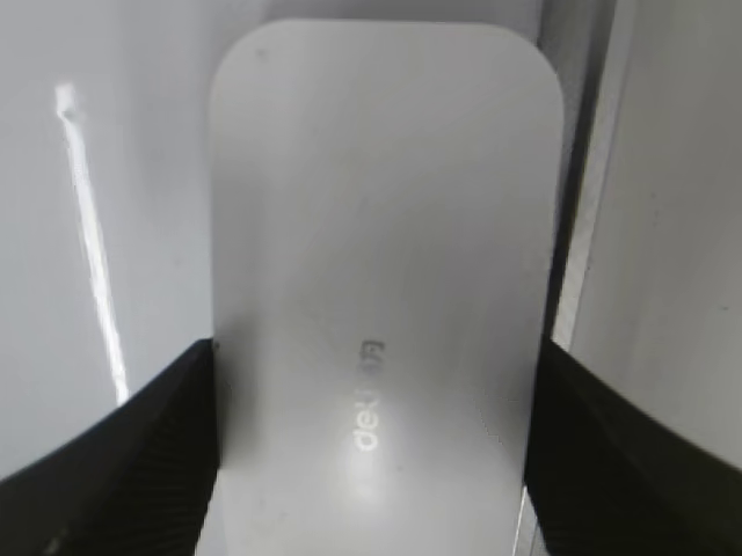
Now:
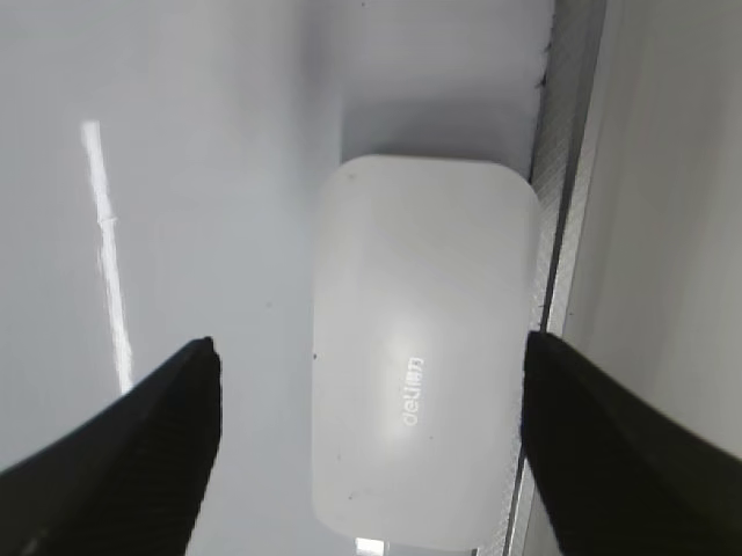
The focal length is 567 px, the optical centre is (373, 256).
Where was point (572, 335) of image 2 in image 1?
[592, 291]
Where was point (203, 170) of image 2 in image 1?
[68, 70]
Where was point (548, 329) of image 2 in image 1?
[562, 283]
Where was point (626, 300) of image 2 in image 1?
[669, 240]
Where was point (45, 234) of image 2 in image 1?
out of view
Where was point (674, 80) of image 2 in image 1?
out of view
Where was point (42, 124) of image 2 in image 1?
out of view
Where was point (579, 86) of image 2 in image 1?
out of view
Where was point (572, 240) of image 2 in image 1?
[596, 156]
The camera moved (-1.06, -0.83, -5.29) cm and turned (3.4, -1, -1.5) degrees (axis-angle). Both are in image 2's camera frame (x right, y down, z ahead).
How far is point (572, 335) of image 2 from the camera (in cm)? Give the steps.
Match in image 1: (592, 291)
Lens distortion: small
Without the rotation = (592, 291) rotated by (-3.4, 1, 1.5) degrees = (603, 331)
Parallax in x = 603 - 572 = 31 px
Pixels from centre = 603 - 373 = 230 px
Depth = (focal length * move right - pixels from centre * move ahead) / parallax = (567 * (-1.06) - 230 * (-5.29)) / 31 = (-601.02 - (-1216.7)) / 31 = 615.68 / 31 = 19.9 cm
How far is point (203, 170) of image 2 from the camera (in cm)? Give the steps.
Match in image 1: (68, 70)
Lens distortion: small
Without the rotation = (68, 70) rotated by (-3.4, 1, 1.5) degrees = (90, 101)
Parallax in x = 90 - 203 = -113 px
Pixels from centre = 90 - 373 = -283 px
Depth = (focal length * move right - pixels from centre * move ahead) / parallax = (567 * (-1.06) - (-283) * (-5.29)) / (-113) = (-601.02 - 1497.07) / (-113) = -2098.09 / (-113) = 18.6 cm
